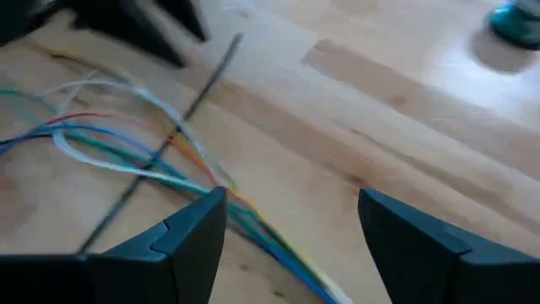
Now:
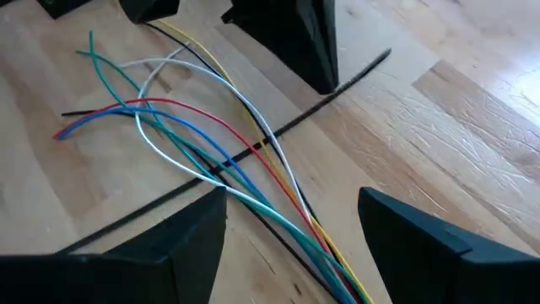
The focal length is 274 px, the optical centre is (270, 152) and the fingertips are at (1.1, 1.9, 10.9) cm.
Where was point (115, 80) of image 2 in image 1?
[31, 109]
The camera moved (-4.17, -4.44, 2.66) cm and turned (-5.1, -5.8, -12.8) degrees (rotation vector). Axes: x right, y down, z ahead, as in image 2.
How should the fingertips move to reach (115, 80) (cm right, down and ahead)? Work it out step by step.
Same point in image 1: (31, 109)
Lens distortion: small
Corrected for the turn = (31, 109) rotated by (5.1, 5.8, 12.8) degrees = (87, 41)
Disparity in y = 41 − 80 = -39 px
Pixels from centre = 41 − 152 = -111 px
Depth = (focal length × move down − pixels from centre × move ahead) / disparity = (274 × (-4.44) − (-111) × 2.66) / (-39) = (-1216.56 − (-295.26)) / (-39) = -921.3 / (-39) = 23.6 cm
Right of the camera ≈ -13.5 cm
Down from the camera ≈ -6.3 cm
From the fingertips = (right, down, depth) − fingertips = (-13.5, -6.3, 23.6) − (1.1, 1.9, 10.9) = (-14.6, -8.2, 12.7) cm
Between the fingers? no
